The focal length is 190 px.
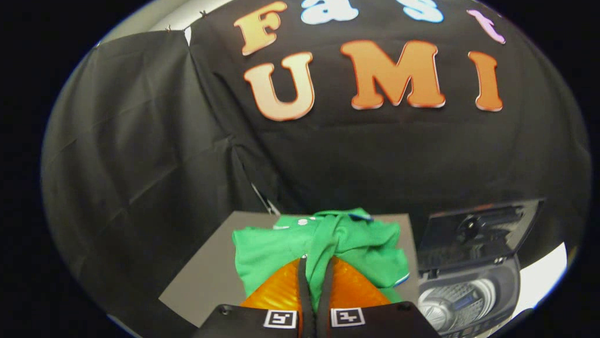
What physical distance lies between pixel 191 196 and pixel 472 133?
1.344 meters

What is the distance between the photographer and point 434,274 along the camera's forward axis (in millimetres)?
334

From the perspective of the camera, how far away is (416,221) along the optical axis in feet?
2.818

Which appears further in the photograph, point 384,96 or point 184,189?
point 184,189

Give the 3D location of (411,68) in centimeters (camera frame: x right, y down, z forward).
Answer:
(41.4, -46.2, 54.6)

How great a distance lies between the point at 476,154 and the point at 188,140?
135.3 centimetres

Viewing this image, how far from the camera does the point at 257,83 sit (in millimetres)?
817

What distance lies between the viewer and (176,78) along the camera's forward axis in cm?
69.4

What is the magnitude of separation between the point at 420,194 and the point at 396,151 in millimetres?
285

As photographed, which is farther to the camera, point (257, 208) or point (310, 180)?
point (257, 208)

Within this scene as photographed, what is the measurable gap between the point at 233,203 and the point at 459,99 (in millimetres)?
1258

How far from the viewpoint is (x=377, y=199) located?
2.933ft

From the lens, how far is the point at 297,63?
27.76 inches

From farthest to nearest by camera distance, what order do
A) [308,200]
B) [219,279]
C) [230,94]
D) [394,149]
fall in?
[308,200] → [230,94] → [394,149] → [219,279]

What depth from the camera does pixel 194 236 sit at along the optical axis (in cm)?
83.2

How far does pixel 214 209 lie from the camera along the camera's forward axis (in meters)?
0.932

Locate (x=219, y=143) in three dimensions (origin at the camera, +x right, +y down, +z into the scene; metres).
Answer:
(-0.427, -0.162, 0.942)
